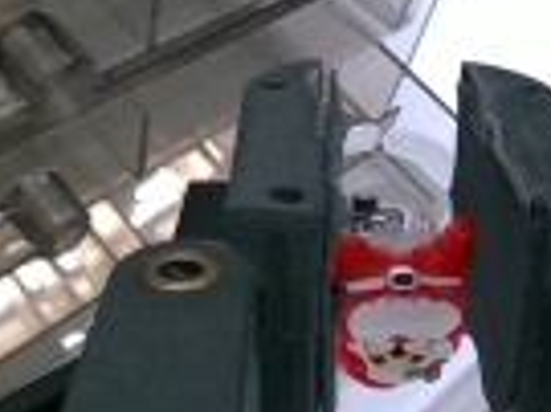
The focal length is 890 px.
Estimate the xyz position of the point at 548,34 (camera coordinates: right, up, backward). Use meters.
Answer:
(0.086, 0.054, -0.270)

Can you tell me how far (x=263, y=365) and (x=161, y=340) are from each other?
21 mm

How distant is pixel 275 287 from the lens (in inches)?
3.31

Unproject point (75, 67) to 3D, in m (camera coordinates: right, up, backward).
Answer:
(-0.024, 0.017, -0.110)

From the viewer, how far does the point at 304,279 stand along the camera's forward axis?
0.275 ft

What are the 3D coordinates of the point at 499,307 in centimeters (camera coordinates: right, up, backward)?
(2.3, -1.0, -8.9)

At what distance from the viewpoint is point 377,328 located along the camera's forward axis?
10.3cm

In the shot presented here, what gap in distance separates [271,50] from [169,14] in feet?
0.110

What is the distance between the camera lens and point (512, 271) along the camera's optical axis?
8.5 centimetres

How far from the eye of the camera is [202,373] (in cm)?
6.5

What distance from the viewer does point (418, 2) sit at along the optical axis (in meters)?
0.193

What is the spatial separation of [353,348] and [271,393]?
0.065 ft

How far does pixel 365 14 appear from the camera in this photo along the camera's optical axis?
0.585 ft

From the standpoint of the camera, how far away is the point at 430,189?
0.219 metres

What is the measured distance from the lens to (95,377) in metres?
0.064

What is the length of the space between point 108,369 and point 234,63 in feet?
0.322
